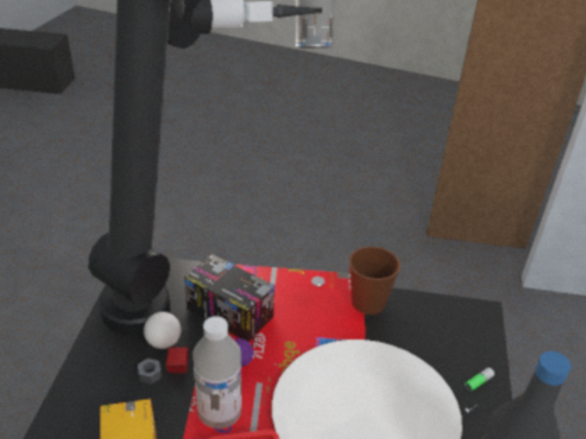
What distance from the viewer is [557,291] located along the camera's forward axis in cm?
223.2

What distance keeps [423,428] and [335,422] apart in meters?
0.125

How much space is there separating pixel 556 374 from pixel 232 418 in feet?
1.511

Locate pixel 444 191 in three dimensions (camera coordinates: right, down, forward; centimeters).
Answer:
(50.3, -9.2, 230.6)

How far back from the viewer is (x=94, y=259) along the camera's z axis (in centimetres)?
104.7

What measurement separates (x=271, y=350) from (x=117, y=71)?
478 mm

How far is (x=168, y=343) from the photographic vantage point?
1.043m

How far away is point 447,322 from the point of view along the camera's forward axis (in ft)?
3.748

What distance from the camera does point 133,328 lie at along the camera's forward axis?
3.520 ft

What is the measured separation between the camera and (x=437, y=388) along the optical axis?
101.2cm

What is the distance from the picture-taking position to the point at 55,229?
2.381 meters

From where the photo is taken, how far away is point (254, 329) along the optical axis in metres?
1.087

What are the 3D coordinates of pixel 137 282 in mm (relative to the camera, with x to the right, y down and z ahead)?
(-235, 95, 1023)
